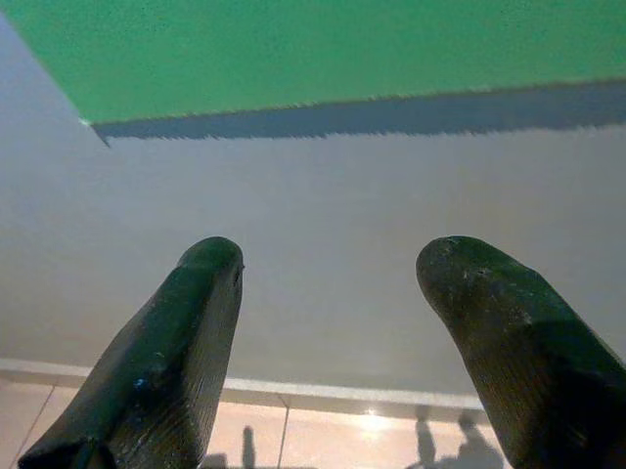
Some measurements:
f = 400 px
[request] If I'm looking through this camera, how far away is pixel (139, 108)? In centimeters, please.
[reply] 25.5
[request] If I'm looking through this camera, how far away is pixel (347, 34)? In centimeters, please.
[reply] 19.8
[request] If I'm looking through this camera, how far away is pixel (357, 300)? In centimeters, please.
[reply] 41.4
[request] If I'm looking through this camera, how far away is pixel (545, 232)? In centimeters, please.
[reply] 29.7
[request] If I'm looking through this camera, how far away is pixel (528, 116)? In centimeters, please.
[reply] 22.4
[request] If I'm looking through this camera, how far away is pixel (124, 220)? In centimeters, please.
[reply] 36.0
